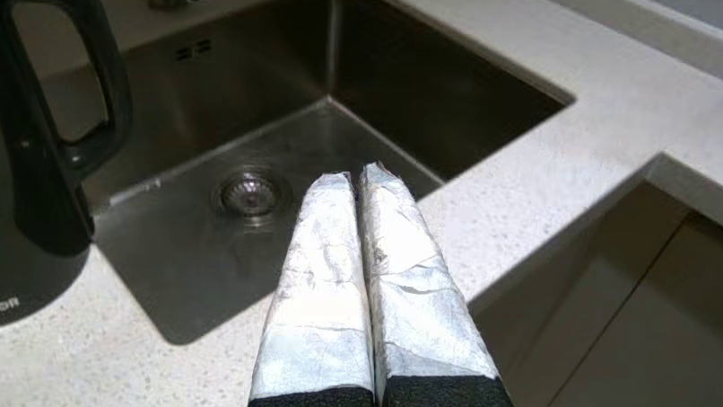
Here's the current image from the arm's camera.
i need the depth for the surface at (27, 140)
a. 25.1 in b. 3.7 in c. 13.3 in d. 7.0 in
c
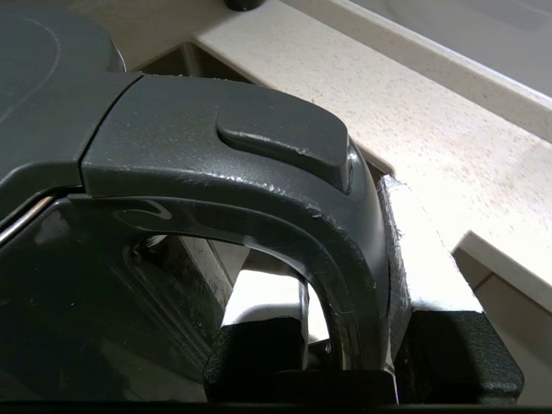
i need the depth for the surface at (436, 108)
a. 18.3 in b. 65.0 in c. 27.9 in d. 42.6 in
a
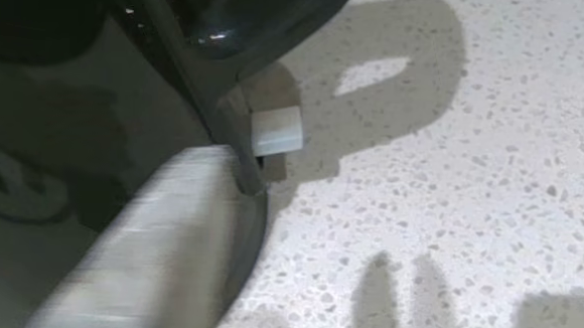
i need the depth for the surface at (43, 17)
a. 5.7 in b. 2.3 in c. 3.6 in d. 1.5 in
a
